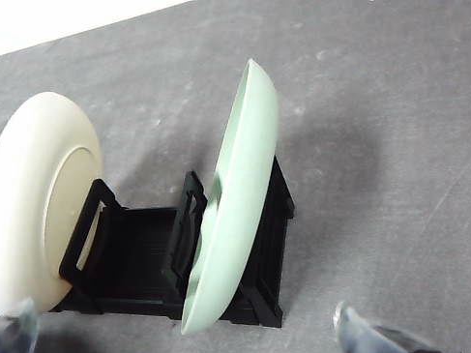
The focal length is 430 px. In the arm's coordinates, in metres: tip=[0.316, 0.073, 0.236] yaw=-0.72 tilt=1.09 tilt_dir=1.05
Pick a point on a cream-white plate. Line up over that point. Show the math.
Cream-white plate: at (37, 227)
Going straight down, the gripper lands: below the picture
Gap right in the picture ≈ -0.148 m
Gap up in the picture ≈ 0.138 m
Picture right, in the arm's axes = (cos(yaw), sin(yaw)) = (cos(-0.72), sin(-0.72)) = (0.752, -0.659)
Picture up, in the arm's axes = (-sin(yaw), cos(yaw)) = (0.659, 0.752)
Move = gap right × picture right + gap up × picture up = -0.148 × (0.752, -0.659) + 0.138 × (0.659, 0.752) = (-0.020, 0.201) m
Target = tip + move = (0.316, 0.073) + (-0.020, 0.201) = (0.296, 0.274) m
Length of the move = √((-0.020)² + 0.201²) = 0.202 m
Lined up before the move (within 0.02 m)? 0.202 ≥ 0.02, so no
